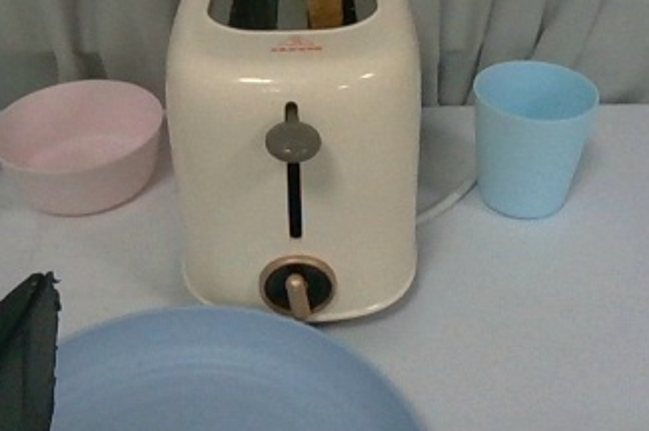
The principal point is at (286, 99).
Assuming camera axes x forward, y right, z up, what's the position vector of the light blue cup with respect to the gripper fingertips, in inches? (15.1, 5.6, -0.8)
